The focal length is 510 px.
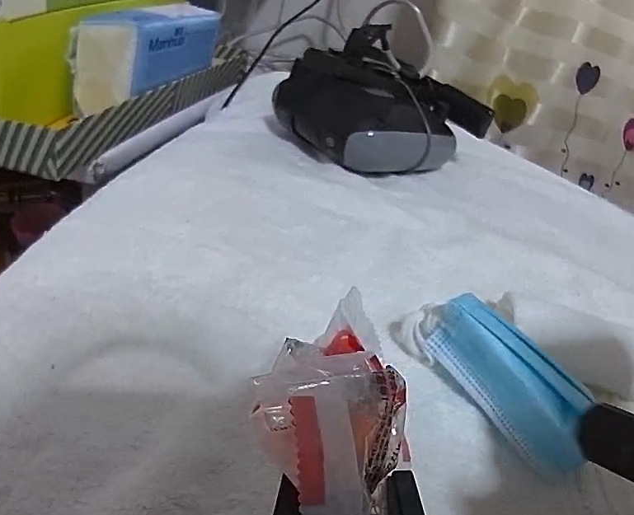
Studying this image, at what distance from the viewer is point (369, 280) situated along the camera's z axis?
25.7 centimetres

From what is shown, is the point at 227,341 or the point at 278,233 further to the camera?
the point at 278,233

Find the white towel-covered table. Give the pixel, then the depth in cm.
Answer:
[79, 423], 15.2 cm

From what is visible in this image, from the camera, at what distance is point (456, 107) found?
407 millimetres

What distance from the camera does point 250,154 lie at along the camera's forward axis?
354mm

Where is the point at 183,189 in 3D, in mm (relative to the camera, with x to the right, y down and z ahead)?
(-79, -42, 294)

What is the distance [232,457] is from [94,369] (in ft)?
0.206

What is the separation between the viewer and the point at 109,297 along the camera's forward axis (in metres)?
0.206

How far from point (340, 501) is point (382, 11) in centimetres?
71.3

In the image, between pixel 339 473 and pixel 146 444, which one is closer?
pixel 339 473

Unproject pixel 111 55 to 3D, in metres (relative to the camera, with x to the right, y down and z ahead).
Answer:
(-0.152, -0.157, 0.340)

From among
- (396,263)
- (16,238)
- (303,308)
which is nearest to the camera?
(303,308)

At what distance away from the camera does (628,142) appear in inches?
24.27

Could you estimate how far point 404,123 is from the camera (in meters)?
0.357

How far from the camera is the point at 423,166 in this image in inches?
15.41

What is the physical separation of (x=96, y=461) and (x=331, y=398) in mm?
99

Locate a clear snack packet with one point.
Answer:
(335, 423)

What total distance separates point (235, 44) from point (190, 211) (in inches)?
20.49

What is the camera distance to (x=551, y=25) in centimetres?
54.6
